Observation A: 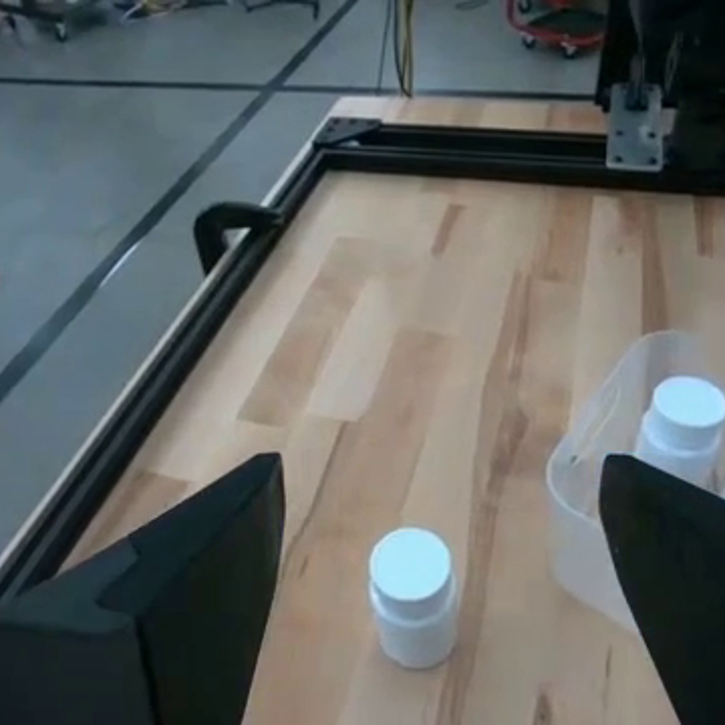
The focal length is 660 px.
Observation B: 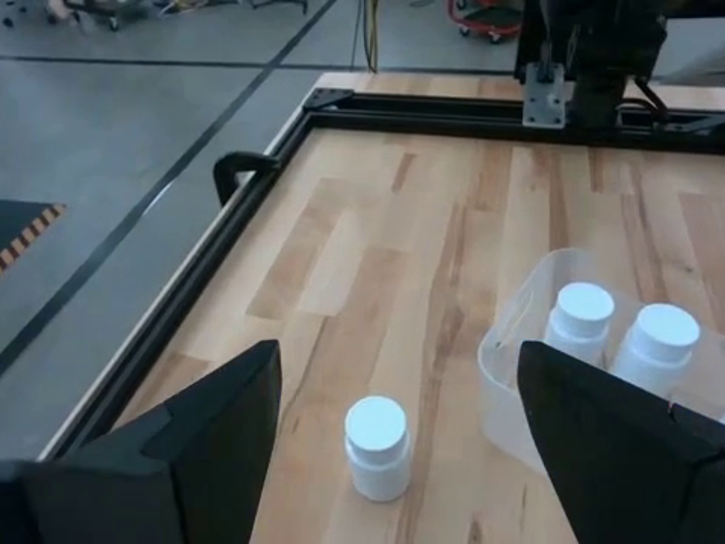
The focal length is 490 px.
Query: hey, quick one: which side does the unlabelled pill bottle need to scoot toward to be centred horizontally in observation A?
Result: left
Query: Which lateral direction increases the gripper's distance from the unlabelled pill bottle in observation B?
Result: left
